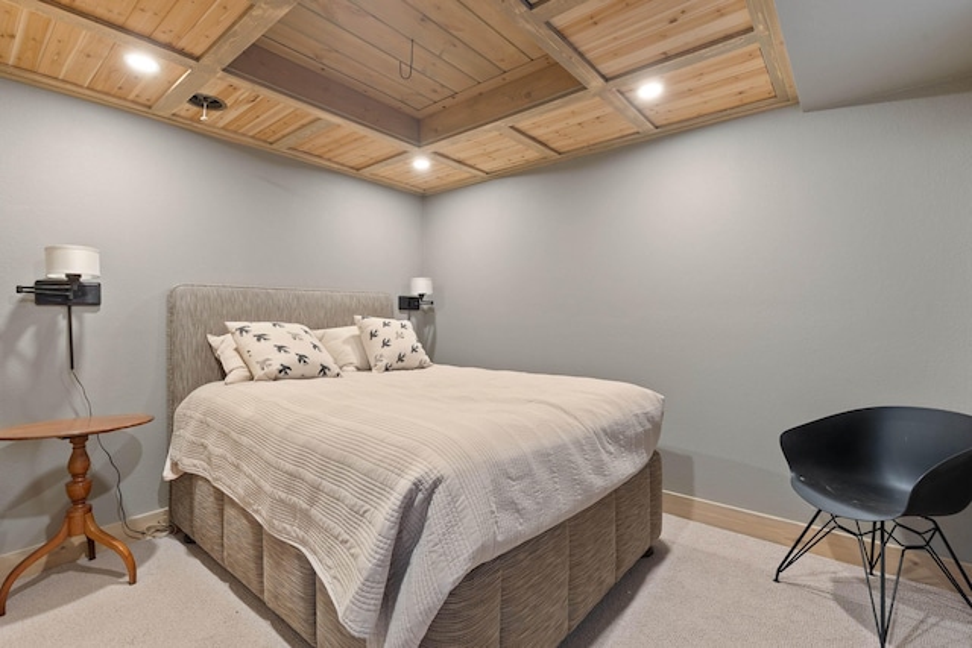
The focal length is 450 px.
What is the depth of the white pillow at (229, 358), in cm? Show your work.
Edge pixels: (219, 335), (239, 382)
Real size ≈ 29.9 cm
Apparent size = √((239 − 219)² + (382 − 335)²) = 51 px
Depth = focal length × real size / apparent size = 450 × 29.9 / 51 = 263.8 cm
